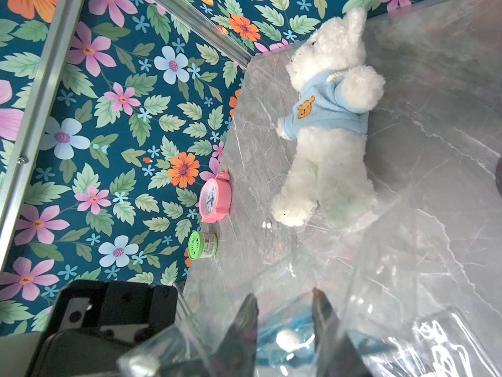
If a banner gradually covered the image from the bottom up, which of the white teddy bear or the pink alarm clock would be hidden first?
(a) the pink alarm clock (b) the white teddy bear
Answer:
a
Should the photographer's focus distance for the pink alarm clock be set farther or nearer compared with that for the white teddy bear?
(a) nearer (b) farther
Answer:
b
For someone facing the camera, would it be right to tell them the white teddy bear is on their right compared to the green-lidded jar?
(a) yes (b) no
Answer:
b
Shove the pink alarm clock away from the white teddy bear: does it go left or right in this picture?
(a) left (b) right
Answer:
a
Would the white teddy bear need a longer hook than the pink alarm clock to pull it in to the camera?
(a) no (b) yes
Answer:
a
